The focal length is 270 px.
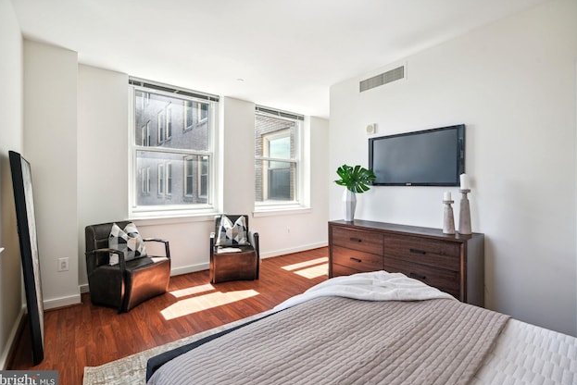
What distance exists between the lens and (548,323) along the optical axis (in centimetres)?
211

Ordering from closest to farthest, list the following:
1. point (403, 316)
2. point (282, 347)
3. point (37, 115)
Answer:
point (282, 347)
point (403, 316)
point (37, 115)

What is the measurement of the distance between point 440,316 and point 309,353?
73 centimetres

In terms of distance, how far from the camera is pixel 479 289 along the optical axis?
7.72 feet

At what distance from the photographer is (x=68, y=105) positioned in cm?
283

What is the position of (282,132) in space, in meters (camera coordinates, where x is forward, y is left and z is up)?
(5.20, 0.12, 1.14)

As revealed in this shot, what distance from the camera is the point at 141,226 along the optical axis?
3535mm

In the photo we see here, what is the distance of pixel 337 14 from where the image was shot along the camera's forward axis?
2.24 meters

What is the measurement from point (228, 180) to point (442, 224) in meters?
3.00

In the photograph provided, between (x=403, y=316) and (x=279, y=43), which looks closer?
(x=403, y=316)

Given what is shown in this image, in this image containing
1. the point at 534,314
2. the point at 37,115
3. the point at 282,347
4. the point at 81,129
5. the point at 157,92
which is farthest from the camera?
the point at 157,92

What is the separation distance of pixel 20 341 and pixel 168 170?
236 centimetres

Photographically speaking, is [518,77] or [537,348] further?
[518,77]

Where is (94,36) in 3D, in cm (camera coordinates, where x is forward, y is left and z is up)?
(259, 183, 147)

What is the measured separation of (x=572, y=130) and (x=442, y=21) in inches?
52.5

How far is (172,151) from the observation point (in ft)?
12.9

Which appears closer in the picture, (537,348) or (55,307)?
(537,348)

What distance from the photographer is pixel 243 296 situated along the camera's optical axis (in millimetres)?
3110

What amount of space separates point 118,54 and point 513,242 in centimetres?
423

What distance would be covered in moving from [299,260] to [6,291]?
3476 millimetres

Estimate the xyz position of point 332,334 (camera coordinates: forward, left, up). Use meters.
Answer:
(1.17, -0.19, -0.62)

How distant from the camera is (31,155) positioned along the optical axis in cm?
266

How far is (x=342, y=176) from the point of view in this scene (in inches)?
128
